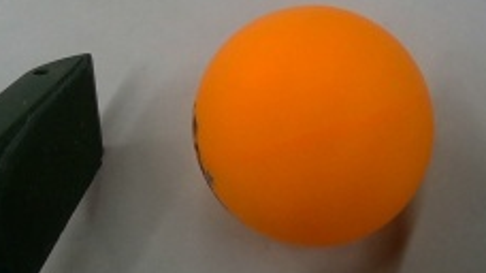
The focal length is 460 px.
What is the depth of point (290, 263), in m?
0.088
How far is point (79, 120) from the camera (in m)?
0.080
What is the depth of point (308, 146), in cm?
6.3
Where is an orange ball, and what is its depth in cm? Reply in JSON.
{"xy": [314, 107], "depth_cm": 6.3}
